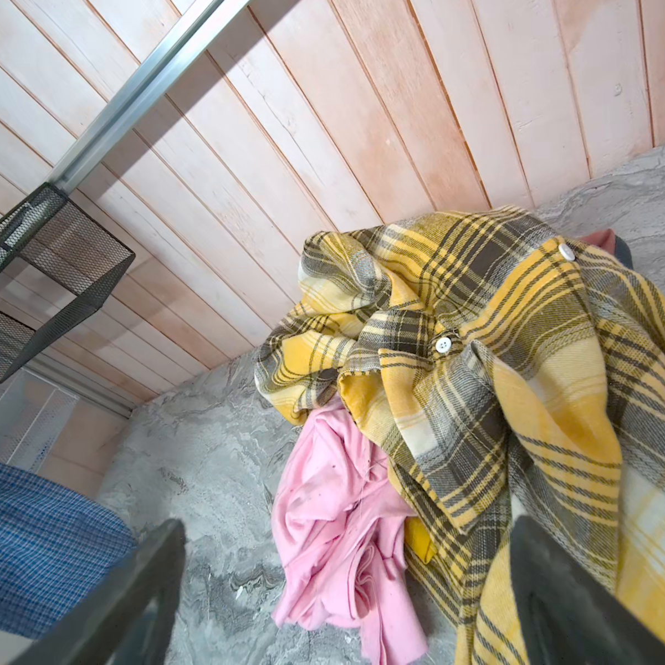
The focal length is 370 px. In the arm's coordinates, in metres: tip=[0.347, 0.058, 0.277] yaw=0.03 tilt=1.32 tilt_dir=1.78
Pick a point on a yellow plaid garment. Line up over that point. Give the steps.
Yellow plaid garment: pixel (561, 421)
Where the gripper would land: (572, 656)
Offset right in the picture: about 0.054 m, after correcting for the viewing angle (in raw pixels, the point is left of the landing spot)
Offset up in the picture: about 0.080 m
Picture right, in the arm's axes = (cos(yaw), sin(yaw)) = (cos(0.03), sin(0.03)) = (1.000, 0.030)
Picture up, in the arm's axes = (-sin(yaw), cos(yaw)) = (-0.030, 1.000)
Move = offset right * picture right + offset up * picture up = 0.054 * (1.000, 0.030) + 0.080 * (-0.030, 1.000) = (0.052, 0.082) m
Target = tip + move = (0.347, 0.058) + (0.052, 0.082) = (0.399, 0.140) m
Distance to move = sqrt(0.052^2 + 0.082^2) = 0.097 m
Lined up before the move (within 0.02 m)? 0.097 >= 0.02, so no
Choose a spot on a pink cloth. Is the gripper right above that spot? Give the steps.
Pink cloth: pixel (339, 511)
Where the gripper would land: (572, 656)
Offset right in the picture: about -0.133 m
Offset up in the picture: about 0.093 m
Picture right, in the arm's axes = (cos(yaw), sin(yaw)) = (cos(0.03), sin(0.03)) = (1.000, 0.030)
Picture up, in the arm's axes = (-sin(yaw), cos(yaw)) = (-0.030, 1.000)
Move = offset right * picture right + offset up * picture up = -0.133 * (1.000, 0.030) + 0.093 * (-0.030, 1.000) = (-0.136, 0.089) m
Target = tip + move = (0.347, 0.058) + (-0.136, 0.089) = (0.211, 0.147) m
Distance to move = sqrt((-0.136)^2 + 0.089^2) = 0.163 m
Lined up (within 0.02 m)? 0.163 >= 0.02, so no
